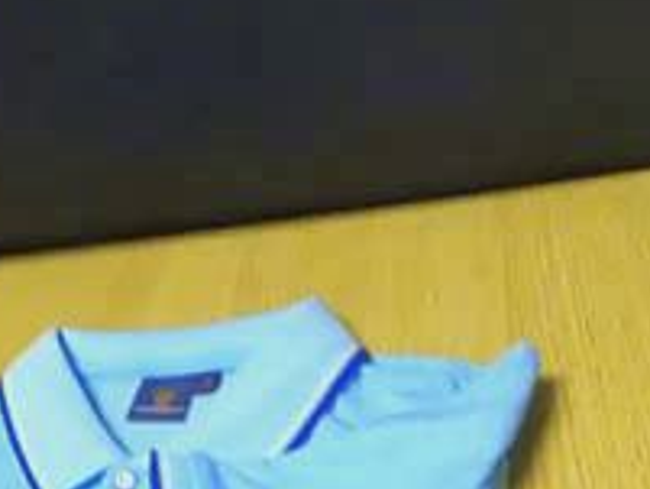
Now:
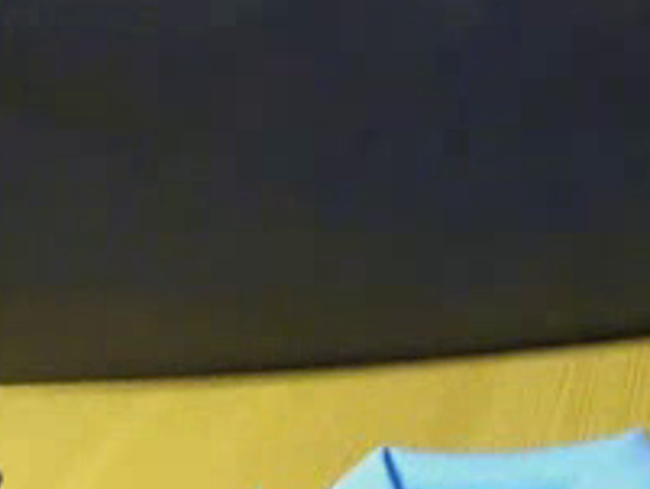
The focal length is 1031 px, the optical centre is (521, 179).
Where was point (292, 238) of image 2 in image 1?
out of view
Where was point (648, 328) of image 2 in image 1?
[308, 210]
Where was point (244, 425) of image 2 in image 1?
out of view
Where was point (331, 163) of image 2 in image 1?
out of view
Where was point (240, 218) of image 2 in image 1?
out of view
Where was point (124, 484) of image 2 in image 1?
out of view
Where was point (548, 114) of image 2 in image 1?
out of view
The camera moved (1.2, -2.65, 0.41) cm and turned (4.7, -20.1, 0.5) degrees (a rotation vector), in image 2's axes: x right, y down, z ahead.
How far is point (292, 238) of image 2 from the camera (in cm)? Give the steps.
Match in image 1: out of view, so can't triangulate
Depth by eye ≈ 54.9 cm
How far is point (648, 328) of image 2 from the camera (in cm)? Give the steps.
Match in image 1: (308, 210)
Lens distortion: too large to triangulate
Depth by eye ≈ 54.0 cm
